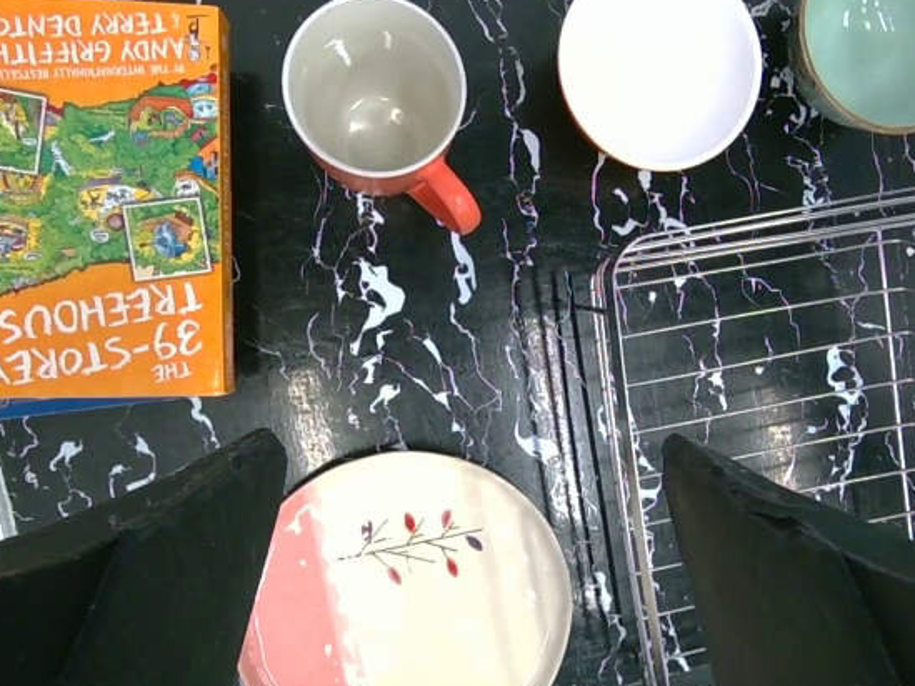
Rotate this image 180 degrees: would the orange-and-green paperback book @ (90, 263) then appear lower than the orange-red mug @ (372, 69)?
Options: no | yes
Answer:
no
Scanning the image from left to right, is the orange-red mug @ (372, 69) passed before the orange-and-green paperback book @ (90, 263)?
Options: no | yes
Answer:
no
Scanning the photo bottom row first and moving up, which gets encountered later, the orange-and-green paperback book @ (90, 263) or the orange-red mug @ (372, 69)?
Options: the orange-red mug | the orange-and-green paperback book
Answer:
the orange-red mug
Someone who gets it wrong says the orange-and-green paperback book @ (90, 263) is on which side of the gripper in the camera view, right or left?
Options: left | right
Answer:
right
